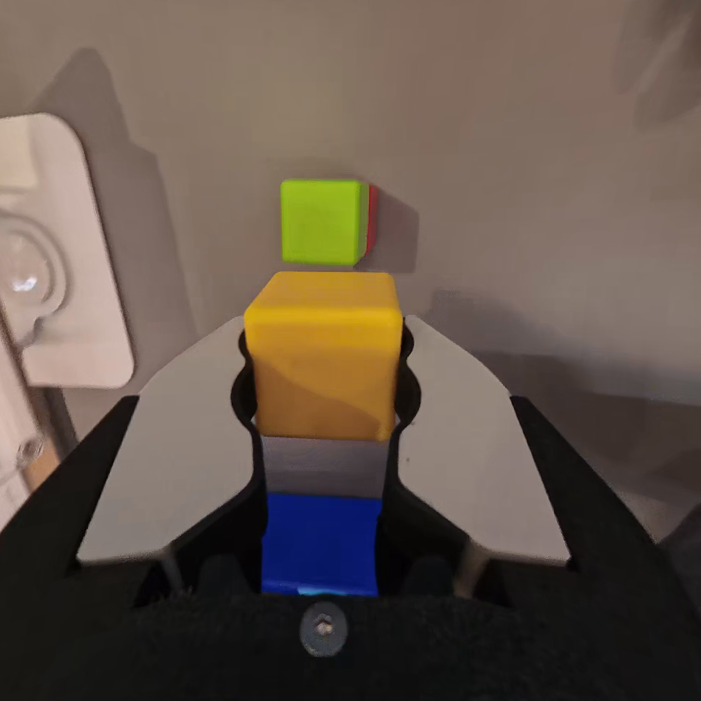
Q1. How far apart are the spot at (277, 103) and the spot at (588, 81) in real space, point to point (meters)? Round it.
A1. 0.19 m

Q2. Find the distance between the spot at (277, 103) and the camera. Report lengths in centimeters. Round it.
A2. 27 cm

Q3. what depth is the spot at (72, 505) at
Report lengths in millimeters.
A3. 66 mm

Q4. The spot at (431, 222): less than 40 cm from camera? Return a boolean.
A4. true

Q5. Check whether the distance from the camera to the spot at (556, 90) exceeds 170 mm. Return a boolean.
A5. true

